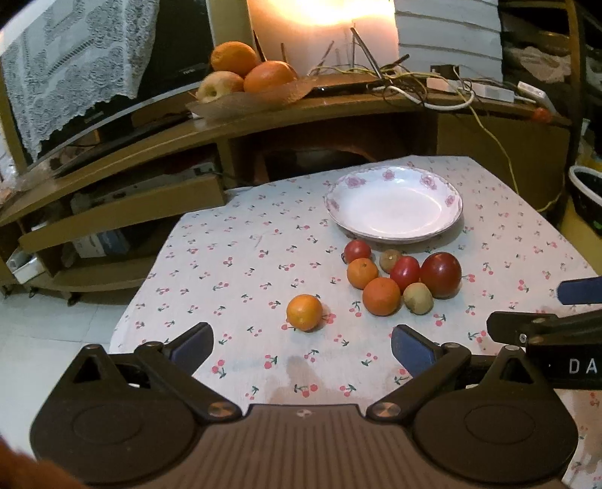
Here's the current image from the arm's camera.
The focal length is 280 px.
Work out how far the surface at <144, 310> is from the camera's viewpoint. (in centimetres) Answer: Approximately 28.4 centimetres
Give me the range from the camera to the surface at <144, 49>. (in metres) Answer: Approximately 0.423 metres
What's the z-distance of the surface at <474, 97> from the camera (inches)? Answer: Approximately 16.3 inches
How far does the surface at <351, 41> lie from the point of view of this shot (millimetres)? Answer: Approximately 611 millimetres
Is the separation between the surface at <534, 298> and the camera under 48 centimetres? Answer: Yes
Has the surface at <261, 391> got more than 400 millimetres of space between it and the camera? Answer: No
